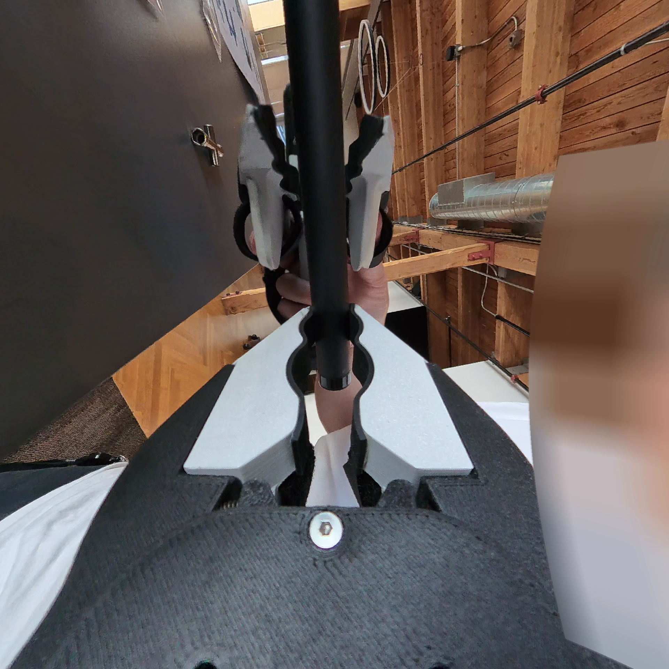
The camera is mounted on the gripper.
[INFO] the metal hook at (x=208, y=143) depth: 0.7 ft
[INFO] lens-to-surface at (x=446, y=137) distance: 14.6 ft
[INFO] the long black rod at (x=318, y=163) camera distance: 0.3 ft
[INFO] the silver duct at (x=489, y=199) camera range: 8.6 ft
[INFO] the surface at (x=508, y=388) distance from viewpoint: 9.8 ft
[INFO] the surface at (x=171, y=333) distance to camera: 6.3 ft
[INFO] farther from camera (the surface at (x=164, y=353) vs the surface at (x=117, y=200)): the surface at (x=164, y=353)
